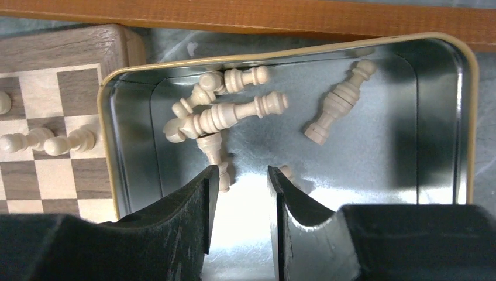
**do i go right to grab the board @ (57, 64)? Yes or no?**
no

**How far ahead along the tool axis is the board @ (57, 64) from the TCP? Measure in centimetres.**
6.7cm

